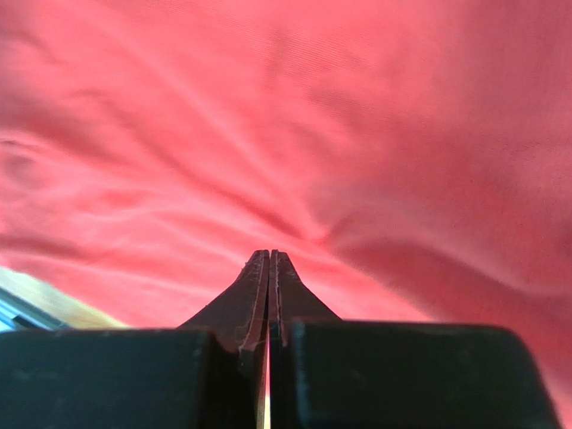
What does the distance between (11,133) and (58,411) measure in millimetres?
299

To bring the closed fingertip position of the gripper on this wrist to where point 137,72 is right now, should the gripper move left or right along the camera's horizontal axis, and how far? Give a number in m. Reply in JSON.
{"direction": "left", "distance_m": 0.061}

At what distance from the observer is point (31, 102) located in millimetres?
234

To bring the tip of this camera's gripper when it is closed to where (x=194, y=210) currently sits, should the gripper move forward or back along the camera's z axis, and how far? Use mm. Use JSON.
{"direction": "forward", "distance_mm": 52}

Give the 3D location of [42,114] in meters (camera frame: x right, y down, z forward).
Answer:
(-0.154, -0.063, 0.234)

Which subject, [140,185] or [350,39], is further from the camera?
[140,185]

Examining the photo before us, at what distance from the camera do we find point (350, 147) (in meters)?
0.140

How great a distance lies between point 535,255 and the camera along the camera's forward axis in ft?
0.418

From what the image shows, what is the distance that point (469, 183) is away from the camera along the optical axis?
126 mm

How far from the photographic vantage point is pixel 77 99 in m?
0.207

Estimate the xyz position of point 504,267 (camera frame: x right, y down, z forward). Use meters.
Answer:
(0.075, 0.018, 0.134)

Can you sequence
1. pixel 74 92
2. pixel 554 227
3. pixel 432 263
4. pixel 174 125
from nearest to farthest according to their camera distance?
pixel 554 227 < pixel 432 263 < pixel 174 125 < pixel 74 92

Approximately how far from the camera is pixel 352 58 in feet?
0.413

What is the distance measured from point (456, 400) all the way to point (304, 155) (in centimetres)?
12.6

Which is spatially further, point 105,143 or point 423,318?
point 105,143

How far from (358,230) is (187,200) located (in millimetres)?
93

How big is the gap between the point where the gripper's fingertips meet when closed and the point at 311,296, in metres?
0.055

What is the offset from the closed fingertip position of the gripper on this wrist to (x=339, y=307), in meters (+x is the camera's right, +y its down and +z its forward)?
(0.033, 0.028, 0.036)

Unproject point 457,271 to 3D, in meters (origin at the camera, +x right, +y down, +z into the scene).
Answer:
(0.063, 0.021, 0.144)

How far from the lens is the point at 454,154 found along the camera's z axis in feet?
0.406

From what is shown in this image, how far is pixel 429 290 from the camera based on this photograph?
0.152 meters

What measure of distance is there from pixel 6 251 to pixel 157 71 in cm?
33.0

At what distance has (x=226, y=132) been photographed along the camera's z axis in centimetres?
16.4

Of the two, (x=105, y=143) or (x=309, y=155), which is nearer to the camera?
(x=309, y=155)

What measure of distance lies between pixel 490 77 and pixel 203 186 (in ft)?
0.419

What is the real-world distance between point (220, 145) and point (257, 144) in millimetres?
20

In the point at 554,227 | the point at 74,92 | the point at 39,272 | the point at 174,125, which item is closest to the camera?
the point at 554,227
